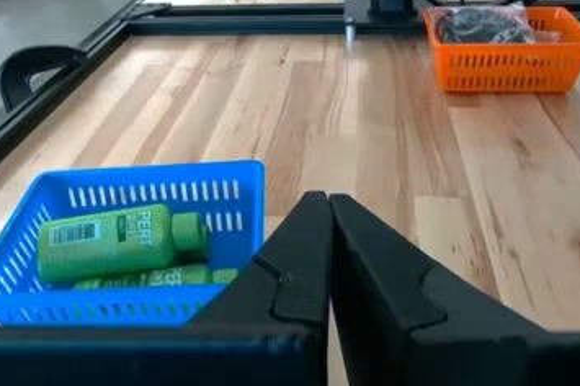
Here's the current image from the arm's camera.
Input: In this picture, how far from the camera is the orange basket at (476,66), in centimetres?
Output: roughly 52.2 cm
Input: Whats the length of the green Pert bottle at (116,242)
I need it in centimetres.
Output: roughly 10.2 cm
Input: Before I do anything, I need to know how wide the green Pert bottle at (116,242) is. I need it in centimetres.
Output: roughly 3.7 cm
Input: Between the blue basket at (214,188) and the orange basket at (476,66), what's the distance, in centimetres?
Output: roughly 30.6 cm
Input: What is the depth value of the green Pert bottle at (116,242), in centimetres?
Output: roughly 31.6 cm
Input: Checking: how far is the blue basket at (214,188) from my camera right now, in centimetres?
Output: roughly 36.2 cm
